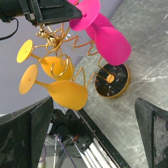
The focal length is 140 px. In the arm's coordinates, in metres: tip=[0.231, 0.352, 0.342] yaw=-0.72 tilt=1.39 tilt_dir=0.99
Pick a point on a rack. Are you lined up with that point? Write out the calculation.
Rack: pixel (60, 40)
Where the gripper would land if it went straight down: (166, 131)
Offset right in the image: about -0.142 m
Offset up in the image: about 0.191 m
Image right, in the arm's axes = (cos(yaw), sin(yaw)) = (cos(-0.72), sin(-0.72)) = (0.752, -0.659)
Image up, in the arm's axes = (-sin(yaw), cos(yaw)) = (0.659, 0.752)
Move = offset right * image right + offset up * image up = -0.142 * (0.752, -0.659) + 0.191 * (0.659, 0.752) = (0.019, 0.237) m
Target = tip + move = (0.231, 0.352) + (0.019, 0.237) = (0.250, 0.589) m
Length of the move = sqrt(0.019^2 + 0.237^2) = 0.238 m
Lined up (within 0.02 m)? 0.238 >= 0.02, so no
